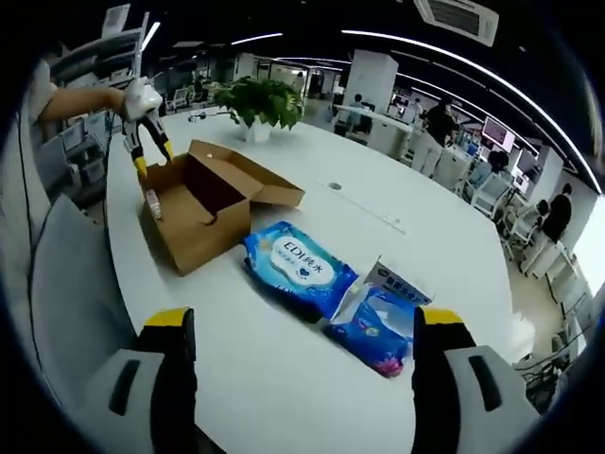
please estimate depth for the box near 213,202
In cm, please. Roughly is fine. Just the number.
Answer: 41
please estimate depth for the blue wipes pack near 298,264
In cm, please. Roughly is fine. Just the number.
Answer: 30
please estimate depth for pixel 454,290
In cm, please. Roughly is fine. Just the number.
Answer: 34
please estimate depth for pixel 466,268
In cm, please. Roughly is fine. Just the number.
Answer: 40
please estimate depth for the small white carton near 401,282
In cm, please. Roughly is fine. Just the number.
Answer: 28
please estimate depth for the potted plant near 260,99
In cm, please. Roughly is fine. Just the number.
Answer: 64
